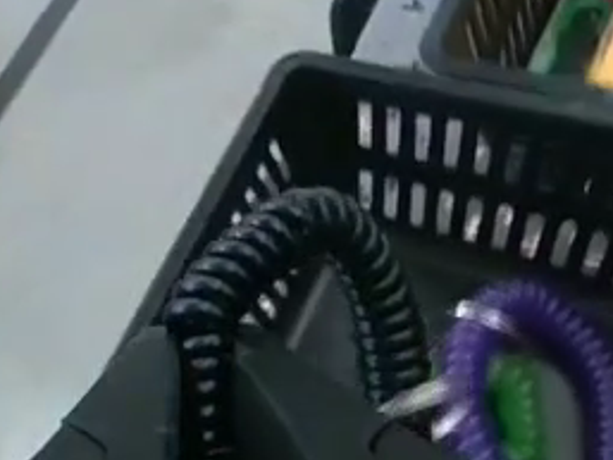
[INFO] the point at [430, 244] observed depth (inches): 8
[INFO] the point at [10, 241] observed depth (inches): 56
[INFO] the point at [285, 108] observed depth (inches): 7
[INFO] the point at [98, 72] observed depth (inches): 62
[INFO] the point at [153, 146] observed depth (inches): 58
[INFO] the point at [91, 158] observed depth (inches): 58
